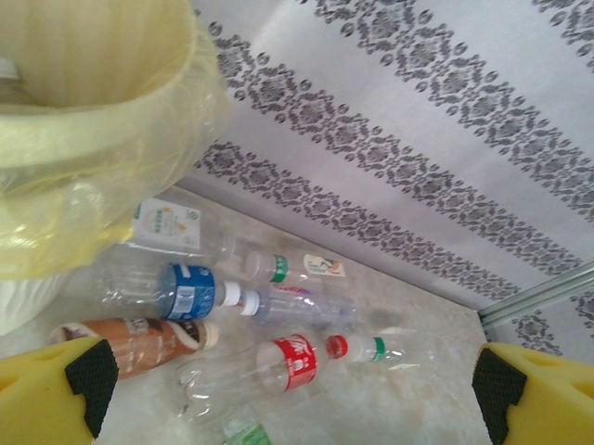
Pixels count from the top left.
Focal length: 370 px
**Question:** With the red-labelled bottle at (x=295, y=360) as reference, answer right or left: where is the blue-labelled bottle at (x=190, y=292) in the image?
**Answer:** left

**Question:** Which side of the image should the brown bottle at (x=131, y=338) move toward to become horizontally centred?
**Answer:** right

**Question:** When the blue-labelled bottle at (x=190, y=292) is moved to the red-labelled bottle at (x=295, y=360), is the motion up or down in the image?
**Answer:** down

